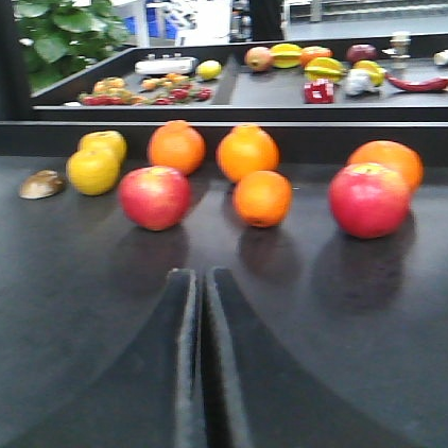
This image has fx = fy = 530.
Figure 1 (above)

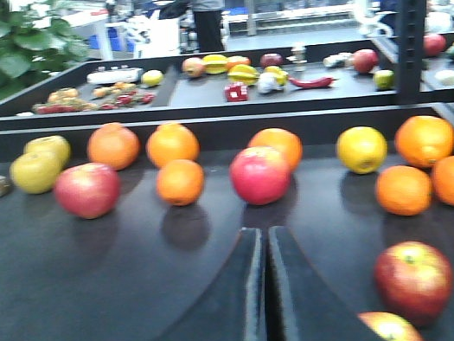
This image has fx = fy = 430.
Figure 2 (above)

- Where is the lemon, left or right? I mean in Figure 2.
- right
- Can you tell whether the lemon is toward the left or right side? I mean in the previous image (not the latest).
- left
